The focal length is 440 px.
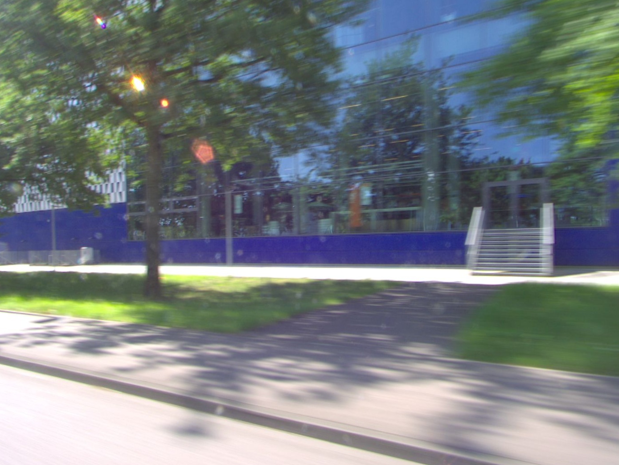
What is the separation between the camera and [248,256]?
2881 centimetres

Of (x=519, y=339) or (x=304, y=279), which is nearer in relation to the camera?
(x=519, y=339)

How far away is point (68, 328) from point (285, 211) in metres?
36.5

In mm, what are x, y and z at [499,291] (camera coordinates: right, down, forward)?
(5285, 1585, 12494)

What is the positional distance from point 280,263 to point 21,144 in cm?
1631

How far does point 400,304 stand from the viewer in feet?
34.8

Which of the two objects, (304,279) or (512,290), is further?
(304,279)

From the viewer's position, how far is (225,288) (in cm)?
1619

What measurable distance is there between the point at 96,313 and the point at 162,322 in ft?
6.53

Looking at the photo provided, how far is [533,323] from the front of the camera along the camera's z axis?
6.91 metres

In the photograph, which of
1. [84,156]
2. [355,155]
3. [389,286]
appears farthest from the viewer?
[84,156]

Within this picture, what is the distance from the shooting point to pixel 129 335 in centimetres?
709

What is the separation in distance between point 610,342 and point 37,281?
21.6 m

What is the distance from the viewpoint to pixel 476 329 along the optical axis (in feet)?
21.1

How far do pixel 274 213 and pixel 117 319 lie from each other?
3231 centimetres

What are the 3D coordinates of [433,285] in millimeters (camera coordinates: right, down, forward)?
(4128, 1712, 14849)

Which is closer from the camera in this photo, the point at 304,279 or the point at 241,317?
the point at 241,317

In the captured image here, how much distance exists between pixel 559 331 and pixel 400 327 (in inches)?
92.5

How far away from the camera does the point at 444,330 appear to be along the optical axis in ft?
24.2

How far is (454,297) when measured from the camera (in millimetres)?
11660

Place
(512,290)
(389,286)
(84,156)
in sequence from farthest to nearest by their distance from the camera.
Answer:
1. (84,156)
2. (389,286)
3. (512,290)

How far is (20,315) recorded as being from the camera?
9262mm

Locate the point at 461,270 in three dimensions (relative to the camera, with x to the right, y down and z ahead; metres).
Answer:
(7.09, 1.74, 20.96)
